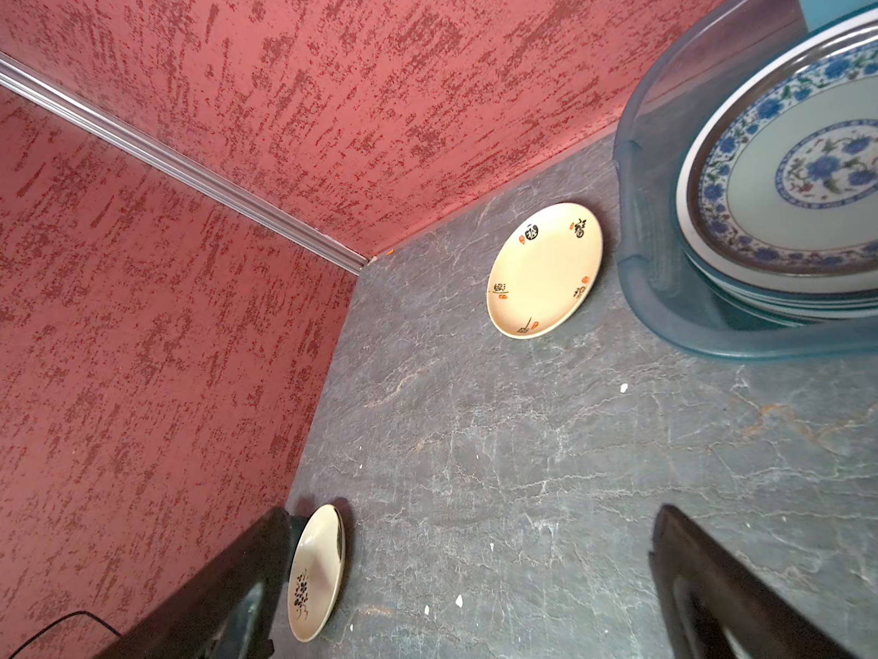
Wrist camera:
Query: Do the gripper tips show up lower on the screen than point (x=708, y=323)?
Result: Yes.
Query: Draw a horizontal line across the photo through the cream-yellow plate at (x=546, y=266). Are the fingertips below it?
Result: Yes.
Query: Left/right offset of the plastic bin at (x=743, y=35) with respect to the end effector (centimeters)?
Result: 20.4 cm to the right.
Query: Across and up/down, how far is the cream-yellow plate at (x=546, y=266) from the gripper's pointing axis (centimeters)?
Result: Move 9.8 cm to the right and 5.1 cm down.
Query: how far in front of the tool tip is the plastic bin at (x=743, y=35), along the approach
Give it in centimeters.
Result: Approximately 25.7 cm.
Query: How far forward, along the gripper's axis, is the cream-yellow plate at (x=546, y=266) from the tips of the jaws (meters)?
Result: 0.340 m from the fingertips.
